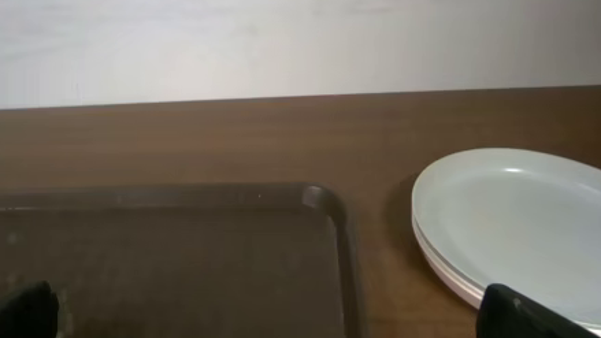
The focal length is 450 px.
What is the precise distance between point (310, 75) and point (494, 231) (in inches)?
12.85

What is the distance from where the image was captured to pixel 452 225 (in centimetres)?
37.6

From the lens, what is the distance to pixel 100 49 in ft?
1.929

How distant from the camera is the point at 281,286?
0.327 metres

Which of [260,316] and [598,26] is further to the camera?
[598,26]

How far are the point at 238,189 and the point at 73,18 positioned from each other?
36.4 cm

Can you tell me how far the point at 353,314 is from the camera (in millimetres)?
300

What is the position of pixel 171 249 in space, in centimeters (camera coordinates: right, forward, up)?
(-10.7, 36.5, -6.7)

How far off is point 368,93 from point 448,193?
250mm

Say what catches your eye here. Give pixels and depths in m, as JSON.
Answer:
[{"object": "tray", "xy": [132, 267], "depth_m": 0.347}]

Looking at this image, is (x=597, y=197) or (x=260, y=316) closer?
(x=260, y=316)

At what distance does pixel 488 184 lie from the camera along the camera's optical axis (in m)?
0.417

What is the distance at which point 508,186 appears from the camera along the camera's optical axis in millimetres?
414

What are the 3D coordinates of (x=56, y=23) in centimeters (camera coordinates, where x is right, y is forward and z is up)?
(-33.3, 57.0, 19.8)

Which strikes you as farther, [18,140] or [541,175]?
[18,140]

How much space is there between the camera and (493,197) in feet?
1.322

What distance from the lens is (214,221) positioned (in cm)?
39.5

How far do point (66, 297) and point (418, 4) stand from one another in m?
0.495
